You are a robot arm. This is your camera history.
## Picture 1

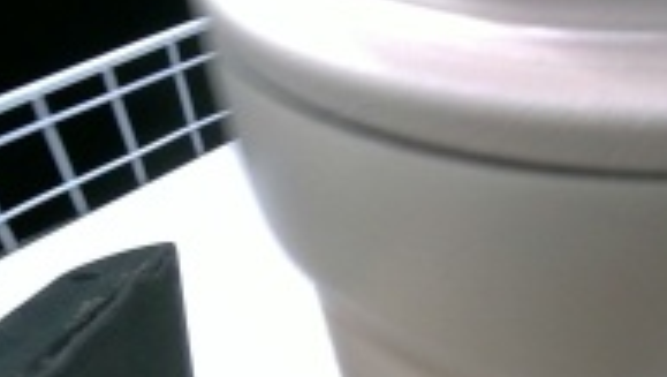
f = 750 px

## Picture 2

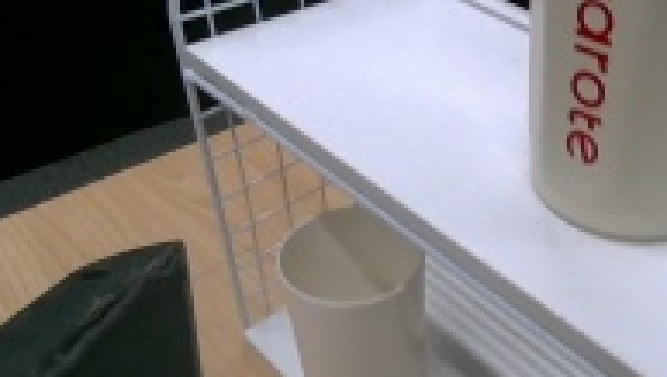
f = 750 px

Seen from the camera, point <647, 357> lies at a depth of 19.8 cm.
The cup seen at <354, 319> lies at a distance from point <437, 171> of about 10.1 cm.
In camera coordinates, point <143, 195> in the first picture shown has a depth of 29.7 cm.
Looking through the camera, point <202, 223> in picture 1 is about 27.7 cm away.
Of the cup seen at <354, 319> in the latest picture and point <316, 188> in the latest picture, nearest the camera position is the cup seen at <354, 319> in the latest picture.
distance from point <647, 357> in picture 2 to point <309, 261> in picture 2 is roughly 22.1 cm
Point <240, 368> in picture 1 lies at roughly 22.1 cm from the camera.
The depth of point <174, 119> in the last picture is 165.8 cm.
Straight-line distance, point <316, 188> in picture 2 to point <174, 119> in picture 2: 110.9 cm.
